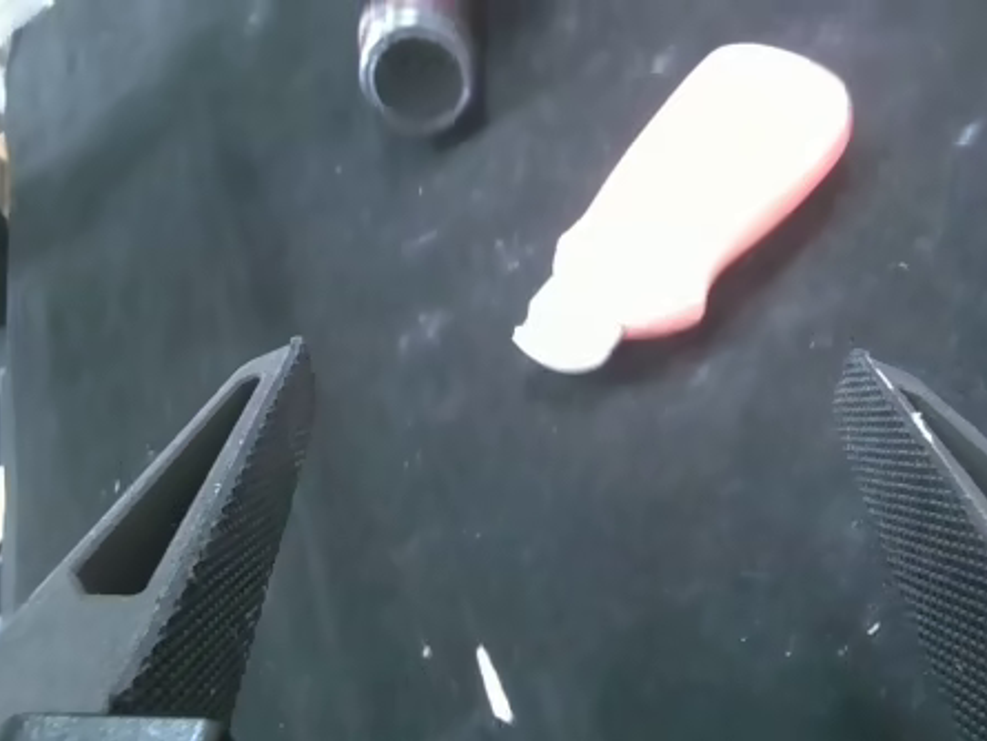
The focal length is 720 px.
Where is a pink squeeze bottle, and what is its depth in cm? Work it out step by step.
Position in the image: (713, 189)
Edges: (550, 366), (810, 63)
Size in pixels = √((810 − 550)² + (366 − 63)²) = 399 px
True size ≈ 12.0 cm
Distance = focal length × true size / size in pixels = 720 × 12.0 / 399 = 21.7 cm
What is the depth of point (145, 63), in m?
0.480
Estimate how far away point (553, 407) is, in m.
0.232
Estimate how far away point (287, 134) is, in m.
0.368
